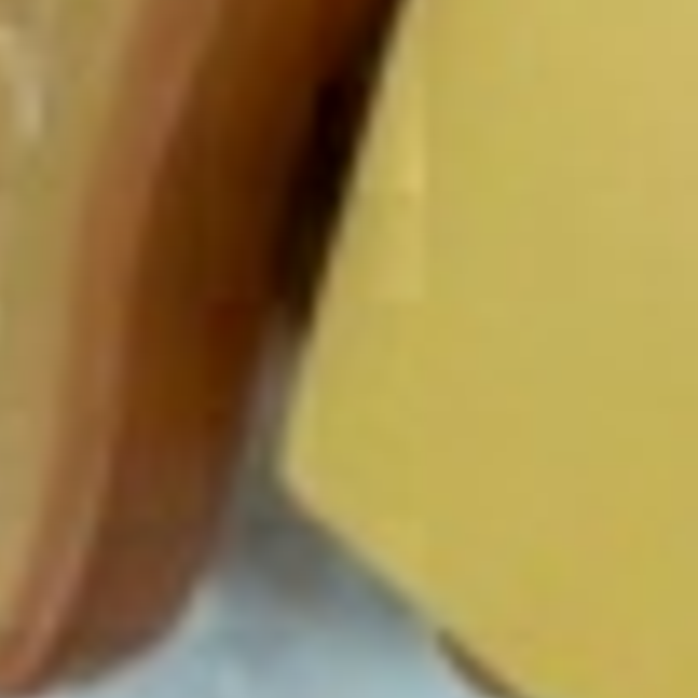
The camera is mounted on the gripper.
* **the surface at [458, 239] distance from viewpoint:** 11.1 centimetres
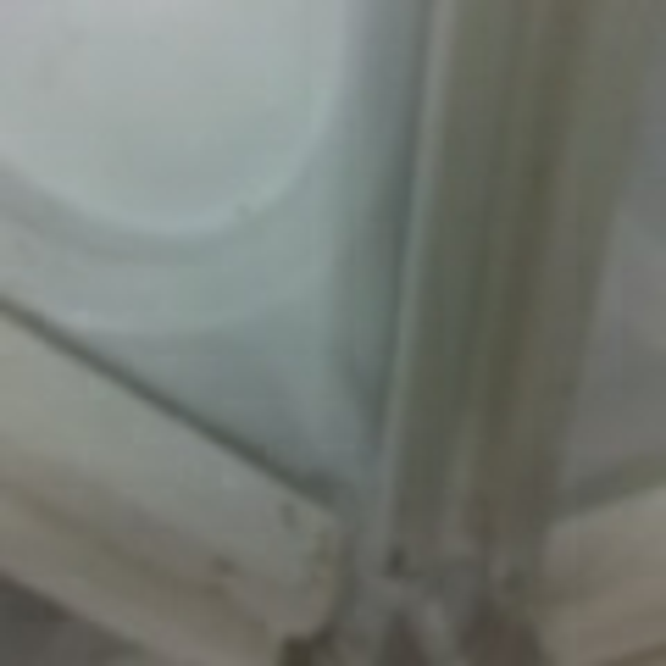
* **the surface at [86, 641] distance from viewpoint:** 6.0 centimetres
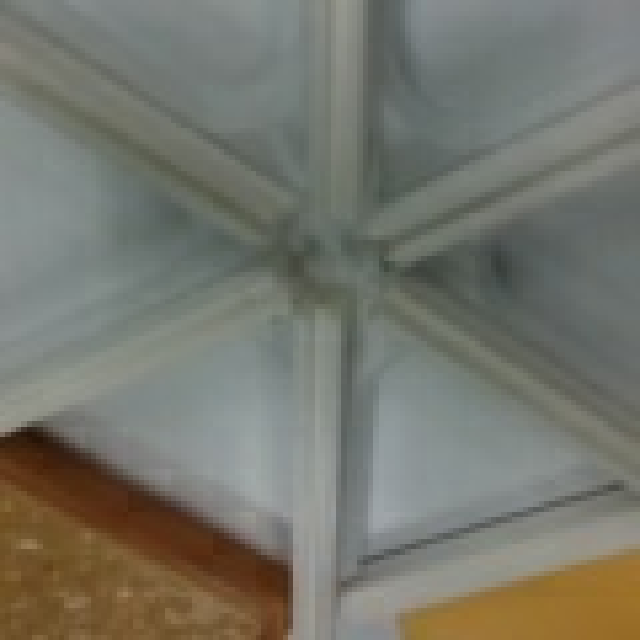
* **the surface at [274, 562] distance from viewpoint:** 18.4 centimetres
